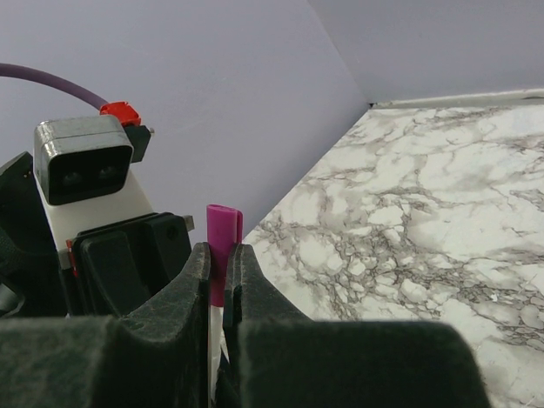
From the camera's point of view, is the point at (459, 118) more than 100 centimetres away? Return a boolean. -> False
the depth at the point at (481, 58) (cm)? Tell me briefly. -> 62.7 centimetres.
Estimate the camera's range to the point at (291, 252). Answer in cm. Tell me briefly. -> Roughly 64.5 centimetres.
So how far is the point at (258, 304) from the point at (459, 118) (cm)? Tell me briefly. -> About 65.8 centimetres apart.
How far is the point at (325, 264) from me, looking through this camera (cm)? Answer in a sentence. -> The point at (325, 264) sits about 57.4 centimetres away.
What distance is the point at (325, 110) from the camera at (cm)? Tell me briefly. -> Somewhere near 85.6 centimetres.
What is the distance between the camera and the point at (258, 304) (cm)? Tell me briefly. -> Close to 8.5 centimetres.
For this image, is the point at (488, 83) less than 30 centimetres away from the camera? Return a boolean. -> False
